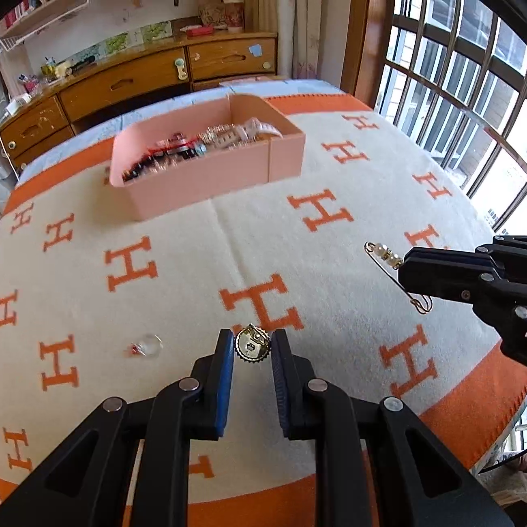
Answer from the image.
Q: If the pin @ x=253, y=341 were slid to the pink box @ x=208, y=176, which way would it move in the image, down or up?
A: up
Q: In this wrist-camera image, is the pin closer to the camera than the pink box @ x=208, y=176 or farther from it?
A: closer
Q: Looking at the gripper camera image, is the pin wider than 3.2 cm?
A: no
